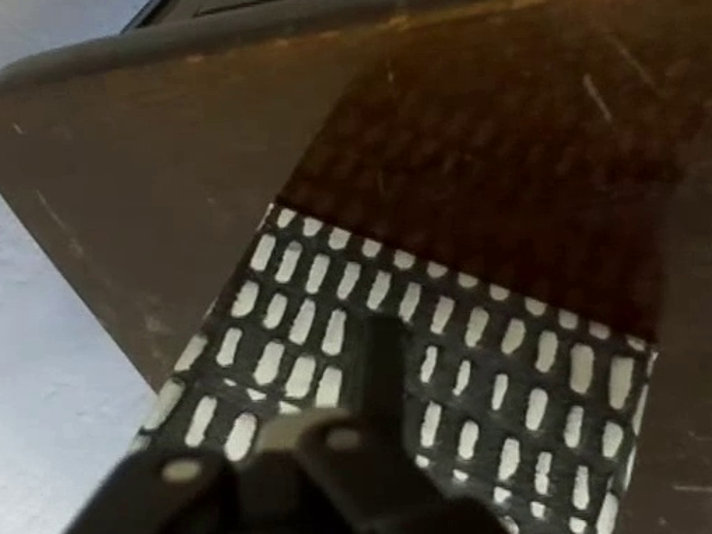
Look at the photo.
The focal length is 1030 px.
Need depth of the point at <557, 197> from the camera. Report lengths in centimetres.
Approximately 24.5 cm.
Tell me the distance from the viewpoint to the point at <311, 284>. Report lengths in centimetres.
Looks like 26.4 cm.
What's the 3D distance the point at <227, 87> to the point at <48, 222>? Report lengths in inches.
4.0 in
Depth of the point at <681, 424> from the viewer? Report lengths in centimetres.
Roughly 29.2 cm from the viewpoint.
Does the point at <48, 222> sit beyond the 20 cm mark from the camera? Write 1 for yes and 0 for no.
1
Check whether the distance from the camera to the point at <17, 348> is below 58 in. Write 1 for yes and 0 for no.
1
